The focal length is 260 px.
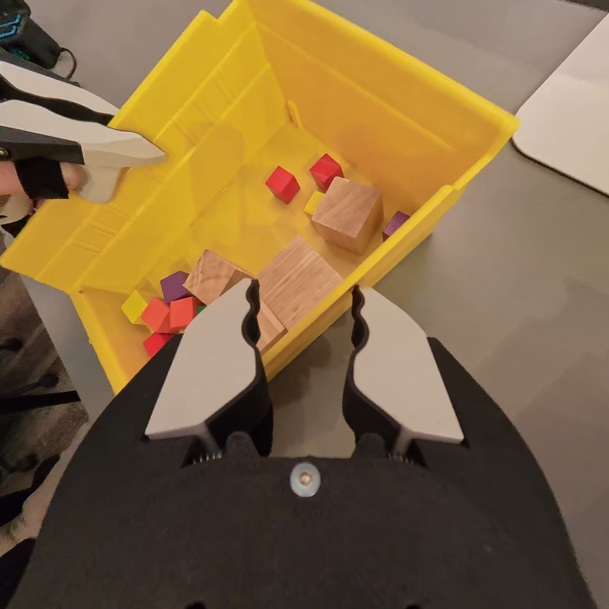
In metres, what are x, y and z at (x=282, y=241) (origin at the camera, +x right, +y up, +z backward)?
(-0.021, 0.060, -0.240)

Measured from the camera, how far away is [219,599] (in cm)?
3.6

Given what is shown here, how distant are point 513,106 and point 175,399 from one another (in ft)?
0.98

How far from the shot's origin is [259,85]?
8.67 inches

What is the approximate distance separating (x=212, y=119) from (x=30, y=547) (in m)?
0.47

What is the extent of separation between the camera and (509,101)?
0.667 feet

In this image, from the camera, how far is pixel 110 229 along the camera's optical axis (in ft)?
0.75

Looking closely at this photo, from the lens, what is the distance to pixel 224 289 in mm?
209

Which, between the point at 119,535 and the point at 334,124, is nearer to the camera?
the point at 119,535

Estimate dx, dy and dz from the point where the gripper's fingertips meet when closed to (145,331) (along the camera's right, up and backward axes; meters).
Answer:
(-0.159, -0.037, -0.111)

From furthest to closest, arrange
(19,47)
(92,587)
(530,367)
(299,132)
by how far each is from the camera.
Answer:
(19,47), (299,132), (530,367), (92,587)

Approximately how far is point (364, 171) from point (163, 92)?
163mm

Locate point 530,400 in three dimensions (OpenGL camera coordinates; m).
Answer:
(0.150, -0.064, -0.169)

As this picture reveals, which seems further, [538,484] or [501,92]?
[501,92]

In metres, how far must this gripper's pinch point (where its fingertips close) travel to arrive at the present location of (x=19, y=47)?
0.70

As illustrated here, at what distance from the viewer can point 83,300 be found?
0.23 m

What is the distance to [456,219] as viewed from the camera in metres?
0.20

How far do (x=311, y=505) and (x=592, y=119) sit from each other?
29.5cm

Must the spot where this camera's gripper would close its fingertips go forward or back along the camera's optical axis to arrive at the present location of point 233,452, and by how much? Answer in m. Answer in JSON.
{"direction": "back", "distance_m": 0.087}

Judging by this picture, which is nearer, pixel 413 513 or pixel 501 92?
pixel 413 513

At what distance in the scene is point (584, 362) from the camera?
164mm

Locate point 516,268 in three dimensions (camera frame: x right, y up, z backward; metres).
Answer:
(0.153, 0.026, -0.184)

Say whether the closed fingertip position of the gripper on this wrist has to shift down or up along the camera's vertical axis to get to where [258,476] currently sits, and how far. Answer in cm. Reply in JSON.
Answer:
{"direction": "down", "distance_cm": 4.3}

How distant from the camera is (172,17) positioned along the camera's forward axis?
1.198ft

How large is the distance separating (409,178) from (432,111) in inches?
1.93

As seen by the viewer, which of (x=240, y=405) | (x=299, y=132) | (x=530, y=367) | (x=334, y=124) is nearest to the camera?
(x=240, y=405)

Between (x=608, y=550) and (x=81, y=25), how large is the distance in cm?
90.0
